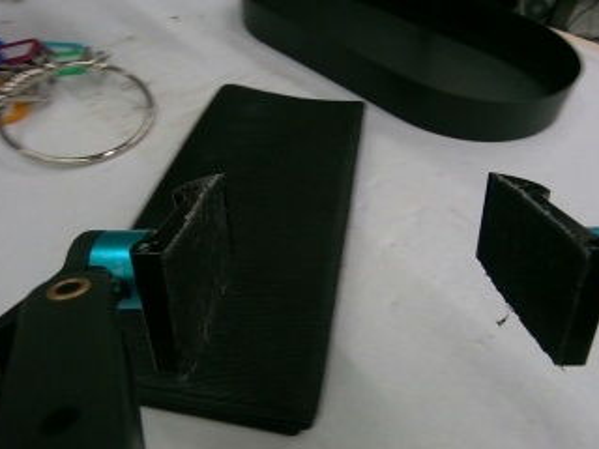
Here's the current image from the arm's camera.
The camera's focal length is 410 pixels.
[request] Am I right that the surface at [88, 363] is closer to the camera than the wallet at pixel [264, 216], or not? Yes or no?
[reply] Yes
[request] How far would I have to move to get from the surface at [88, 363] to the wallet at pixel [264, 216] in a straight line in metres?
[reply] 0.143 m
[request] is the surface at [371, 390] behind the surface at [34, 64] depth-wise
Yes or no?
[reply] No
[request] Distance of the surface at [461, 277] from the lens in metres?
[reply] 0.184 m
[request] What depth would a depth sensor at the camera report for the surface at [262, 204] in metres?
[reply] 0.200 m
